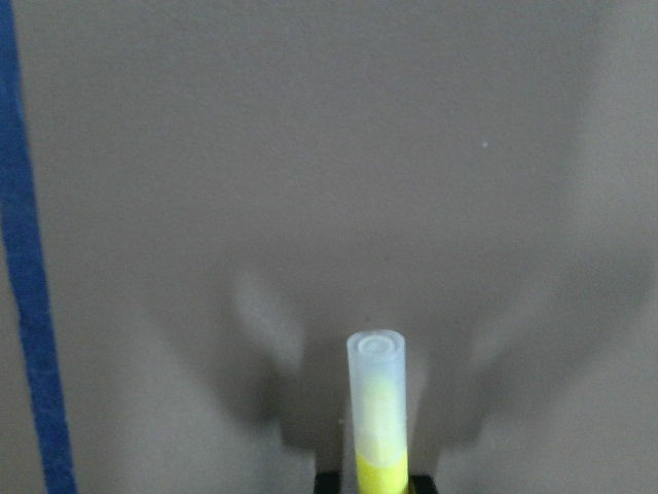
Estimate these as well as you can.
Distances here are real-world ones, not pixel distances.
I'm wondering how far the point at <518, 363> is from the point at <6, 284>.
Answer:
around 148 mm
Judge whether the point at <110, 314> lies more than 200 mm away from the camera.
Answer:
nope
What's the z-distance of the point at <549, 33> from the camera?
Answer:
around 112 mm
Please tell me the depth of the point at <157, 80> as seen from the camera.
Answer:
around 114 mm
Compute the depth of the point at <455, 365> in camera coordinates.
Answer:
around 142 mm
Estimate the distance that separates the point at <549, 33> and the point at <110, 314>.
Answer:
around 135 mm
Distance of the point at <518, 363> from the lens?
Answer:
around 143 mm
